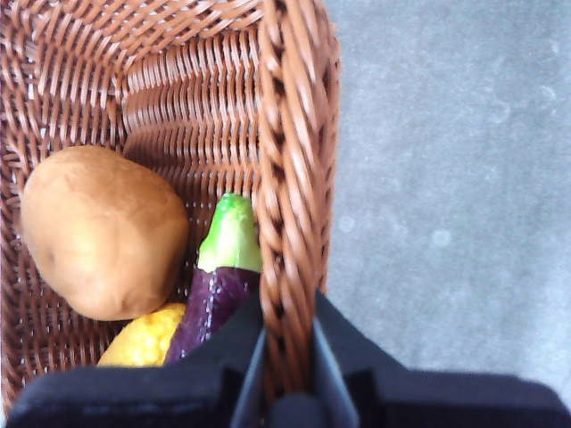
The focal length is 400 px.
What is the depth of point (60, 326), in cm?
22.1
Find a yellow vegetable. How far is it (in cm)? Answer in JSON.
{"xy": [147, 342], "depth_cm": 17.2}
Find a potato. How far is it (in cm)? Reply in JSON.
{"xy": [103, 232], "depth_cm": 16.4}
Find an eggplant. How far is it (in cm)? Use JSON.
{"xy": [219, 289], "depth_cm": 14.1}
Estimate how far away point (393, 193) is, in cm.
26.7
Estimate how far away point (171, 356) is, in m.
0.147
